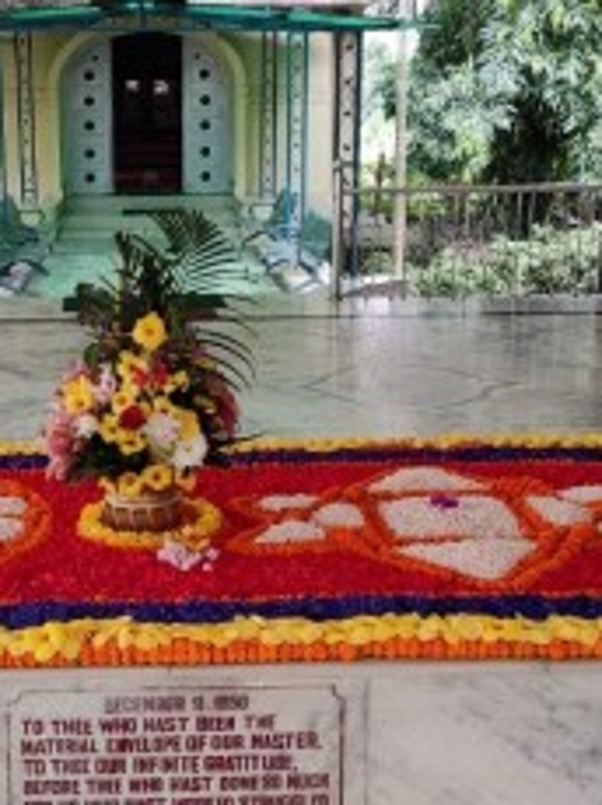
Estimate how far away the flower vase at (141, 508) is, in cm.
327.7
